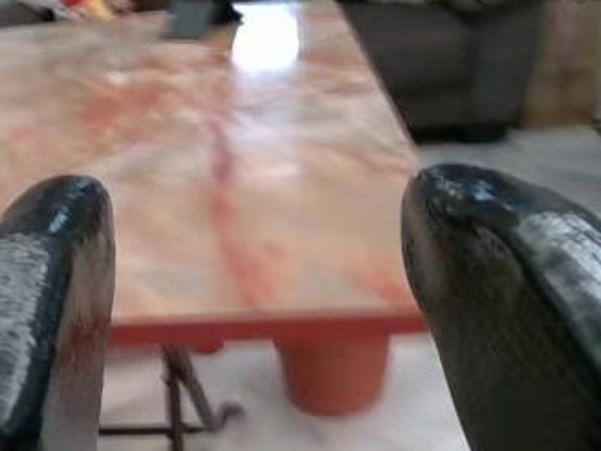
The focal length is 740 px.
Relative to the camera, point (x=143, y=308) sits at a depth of 38 centimeters.
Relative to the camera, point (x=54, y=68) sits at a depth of 86 centimeters.
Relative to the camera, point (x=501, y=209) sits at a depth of 8 centimeters.
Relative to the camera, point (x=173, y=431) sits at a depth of 92 centimeters.
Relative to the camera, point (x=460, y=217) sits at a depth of 8 centimeters.
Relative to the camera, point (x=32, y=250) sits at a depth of 6 centimeters.
